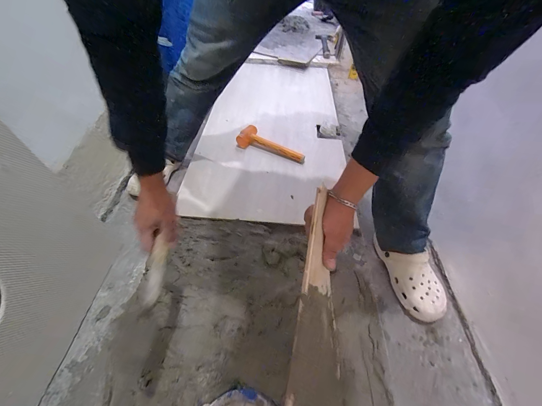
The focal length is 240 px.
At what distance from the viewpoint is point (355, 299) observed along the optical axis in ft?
2.068

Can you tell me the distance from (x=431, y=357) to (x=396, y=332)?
0.274ft

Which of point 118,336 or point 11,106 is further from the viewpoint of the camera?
point 118,336

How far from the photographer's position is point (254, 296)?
0.624 m

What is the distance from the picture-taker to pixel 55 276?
0.570m

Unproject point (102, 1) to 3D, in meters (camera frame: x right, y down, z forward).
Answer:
(-0.191, -0.229, 0.274)

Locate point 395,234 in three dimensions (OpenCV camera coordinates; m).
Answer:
(0.327, 0.082, 0.639)

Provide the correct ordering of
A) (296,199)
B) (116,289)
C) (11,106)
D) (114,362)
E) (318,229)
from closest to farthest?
(318,229), (11,106), (114,362), (116,289), (296,199)

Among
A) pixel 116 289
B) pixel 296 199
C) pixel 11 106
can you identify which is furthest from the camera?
pixel 296 199

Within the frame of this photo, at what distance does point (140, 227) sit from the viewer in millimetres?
441

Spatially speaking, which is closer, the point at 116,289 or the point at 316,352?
the point at 316,352

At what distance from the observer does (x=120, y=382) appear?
50.8 centimetres

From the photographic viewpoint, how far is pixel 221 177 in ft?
2.836

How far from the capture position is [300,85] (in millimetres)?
1384

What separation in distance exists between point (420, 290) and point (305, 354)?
0.320 meters

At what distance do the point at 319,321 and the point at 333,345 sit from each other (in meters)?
0.058

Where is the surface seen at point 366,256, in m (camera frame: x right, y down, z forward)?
(0.277, 0.156, 0.703)

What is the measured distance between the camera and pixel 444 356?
0.560m

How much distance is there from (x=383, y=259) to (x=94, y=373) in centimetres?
74.1

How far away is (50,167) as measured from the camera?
0.553 meters

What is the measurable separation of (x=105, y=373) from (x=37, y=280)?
25.3 cm

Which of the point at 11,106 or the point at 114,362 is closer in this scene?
the point at 11,106

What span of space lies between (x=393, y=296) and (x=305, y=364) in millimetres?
289
